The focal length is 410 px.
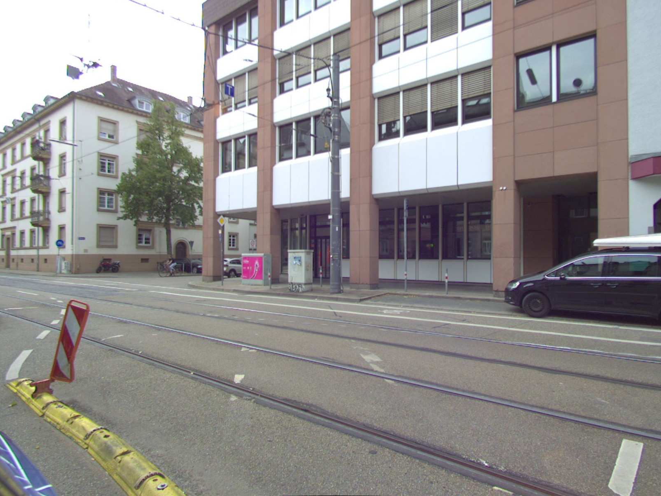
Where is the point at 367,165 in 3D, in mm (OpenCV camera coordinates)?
(1540, -3305, 16898)

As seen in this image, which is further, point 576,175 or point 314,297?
point 314,297

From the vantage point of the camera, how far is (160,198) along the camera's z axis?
34.0 metres

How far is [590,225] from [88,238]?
37.8m

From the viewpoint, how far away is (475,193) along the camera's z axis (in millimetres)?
15728

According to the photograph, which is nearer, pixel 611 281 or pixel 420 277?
pixel 611 281

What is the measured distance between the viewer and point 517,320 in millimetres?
9889

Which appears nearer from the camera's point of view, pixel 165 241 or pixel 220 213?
pixel 220 213

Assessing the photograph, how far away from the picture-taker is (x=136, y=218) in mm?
35727

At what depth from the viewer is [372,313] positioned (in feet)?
36.8

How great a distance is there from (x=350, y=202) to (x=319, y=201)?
1904 mm

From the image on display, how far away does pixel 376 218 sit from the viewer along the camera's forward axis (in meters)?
17.1

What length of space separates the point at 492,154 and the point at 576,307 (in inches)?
235

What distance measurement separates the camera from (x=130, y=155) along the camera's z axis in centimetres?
3962

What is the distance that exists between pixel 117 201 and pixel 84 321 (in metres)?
33.0

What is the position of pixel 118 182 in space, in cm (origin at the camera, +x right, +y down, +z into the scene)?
(-1975, -597, 3880)

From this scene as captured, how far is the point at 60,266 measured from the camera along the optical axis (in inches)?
1461

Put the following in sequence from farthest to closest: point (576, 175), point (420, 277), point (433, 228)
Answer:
point (433, 228) > point (420, 277) > point (576, 175)

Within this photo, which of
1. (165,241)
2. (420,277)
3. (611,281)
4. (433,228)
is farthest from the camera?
(165,241)

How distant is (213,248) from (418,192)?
13.0 metres

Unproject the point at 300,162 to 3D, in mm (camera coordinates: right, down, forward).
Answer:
(-1421, -3934, 19606)

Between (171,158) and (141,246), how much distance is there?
987 centimetres

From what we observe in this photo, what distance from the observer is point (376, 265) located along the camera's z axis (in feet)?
56.1
